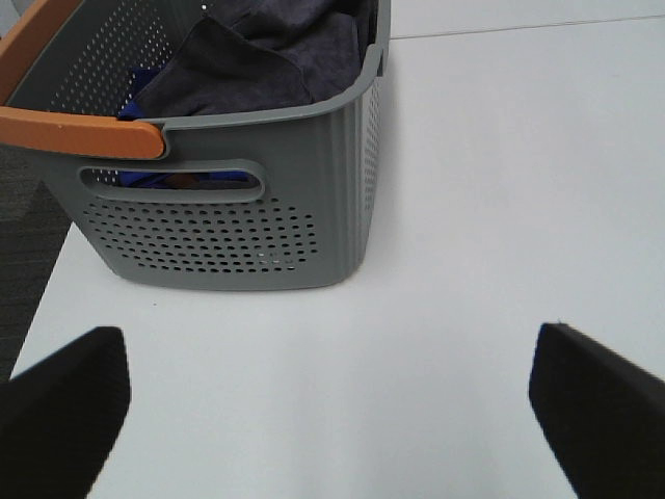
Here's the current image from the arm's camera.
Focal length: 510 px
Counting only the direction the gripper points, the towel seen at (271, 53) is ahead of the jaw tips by 390 millimeters.
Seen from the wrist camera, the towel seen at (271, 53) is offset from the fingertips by 48 millimeters left.
